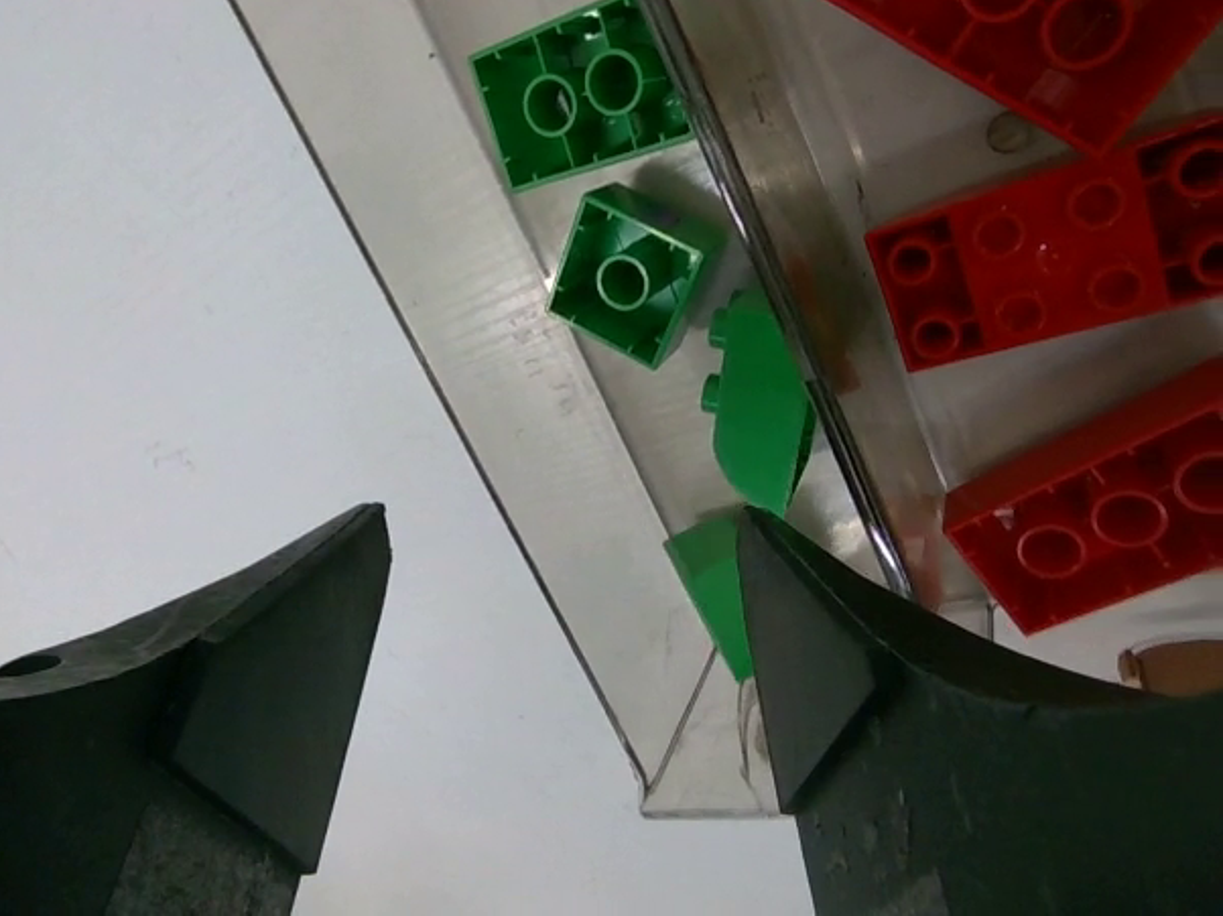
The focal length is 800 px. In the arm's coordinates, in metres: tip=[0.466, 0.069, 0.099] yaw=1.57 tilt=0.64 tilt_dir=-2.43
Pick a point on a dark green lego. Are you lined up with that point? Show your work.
Dark green lego: pixel (580, 94)
Going straight down, the gripper lands at: (699, 389)
Error right in the image ≈ -0.022 m
Error up in the image ≈ 0.074 m
Image right, in the arm's axes = (cos(yaw), sin(yaw)) = (cos(1.57), sin(1.57)) = (0.001, 1.000)
Image up, in the arm's axes = (-sin(yaw), cos(yaw)) = (-1.000, 0.001)
Move = error right × image right + error up × image up = -0.022 × (0.001, 1.000) + 0.074 × (-1.000, 0.001) = (-0.074, -0.022) m
Target = tip + move = (0.466, 0.069) + (-0.074, -0.022) = (0.392, 0.047) m
Distance to move = √((-0.074)² + (-0.022)²) = 0.077 m
Lined up (within 0.02 m)? 0.077 ≥ 0.02, so no
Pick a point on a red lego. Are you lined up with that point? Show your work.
Red lego: pixel (1071, 31)
Going straight down, the gripper lands at: (699, 389)
Error right in the image ≈ 0.070 m
Error up in the image ≈ 0.085 m
Image right, in the arm's axes = (cos(yaw), sin(yaw)) = (cos(1.57), sin(1.57)) = (0.001, 1.000)
Image up, in the arm's axes = (-sin(yaw), cos(yaw)) = (-1.000, 0.001)
Move = error right × image right + error up × image up = 0.070 × (0.001, 1.000) + 0.085 × (-1.000, 0.001) = (-0.085, 0.070) m
Target = tip + move = (0.466, 0.069) + (-0.085, 0.070) = (0.381, 0.139) m
Distance to move = √((-0.085)² + 0.070²) = 0.110 m
Lined up (within 0.02 m)? 0.110 ≥ 0.02, so no
